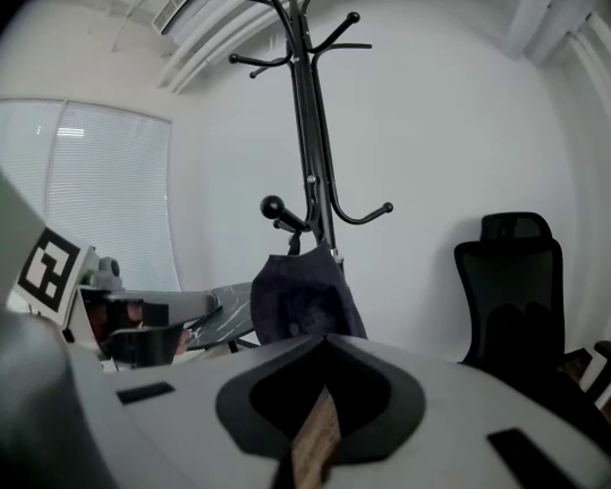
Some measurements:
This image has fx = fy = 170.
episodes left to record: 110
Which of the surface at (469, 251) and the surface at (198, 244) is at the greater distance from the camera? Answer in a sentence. The surface at (198, 244) is the more distant one.
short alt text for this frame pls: Wrist-cam view of an office with a coat rack
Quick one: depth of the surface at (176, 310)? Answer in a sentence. It's roughly 129 millimetres from the lens.
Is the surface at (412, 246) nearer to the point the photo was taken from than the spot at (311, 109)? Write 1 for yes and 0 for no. 0
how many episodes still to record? 110 episodes
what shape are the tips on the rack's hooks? They're rounded, like small balls.
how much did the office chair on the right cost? Can't tell the chair's price from a photo.
